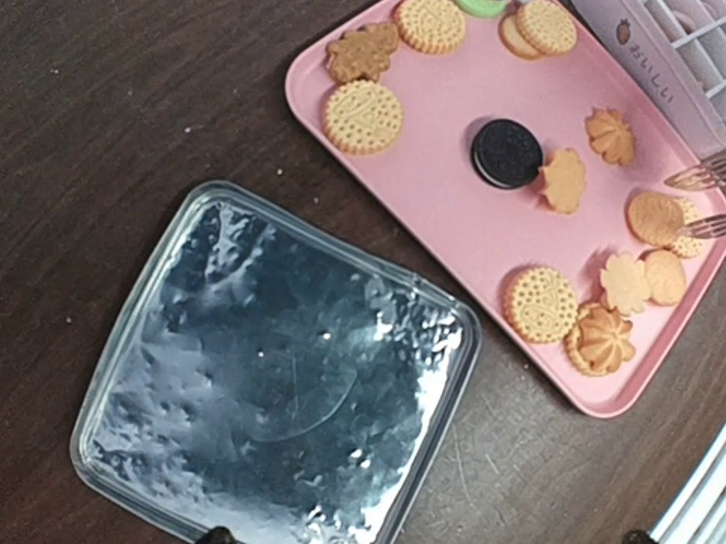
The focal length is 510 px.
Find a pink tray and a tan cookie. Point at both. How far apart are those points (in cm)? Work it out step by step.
Pink tray: pixel (487, 232), depth ≈ 30.6 cm
Tan cookie: pixel (364, 111), depth ≈ 28.2 cm
Difference across the image ≈ 10.1 cm
Depth difference = 30.6 - 28.2 = 2.4 cm
Total distance = √(difference across the image² + depth difference²) = √(10.1² + 2.4²) = 10.4 cm
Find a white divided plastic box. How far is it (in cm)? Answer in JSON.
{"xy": [707, 56], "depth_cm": 32.3}
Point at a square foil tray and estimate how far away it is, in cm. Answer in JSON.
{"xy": [283, 371], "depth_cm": 26.6}
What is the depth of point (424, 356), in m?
0.288
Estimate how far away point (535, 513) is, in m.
0.298
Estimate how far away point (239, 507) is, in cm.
24.9
